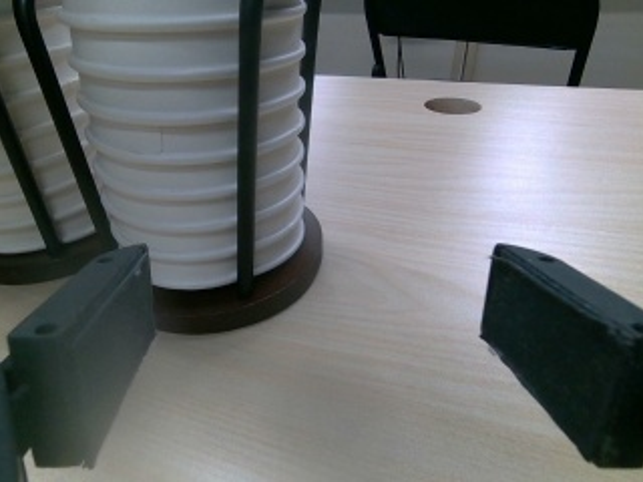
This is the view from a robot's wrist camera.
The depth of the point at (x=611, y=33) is 1311 mm.
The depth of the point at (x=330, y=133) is 355 mm.
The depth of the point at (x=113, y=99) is 136 mm.
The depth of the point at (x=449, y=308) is 190 mm.
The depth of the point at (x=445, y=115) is 389 mm.
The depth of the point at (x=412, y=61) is 1489 mm.
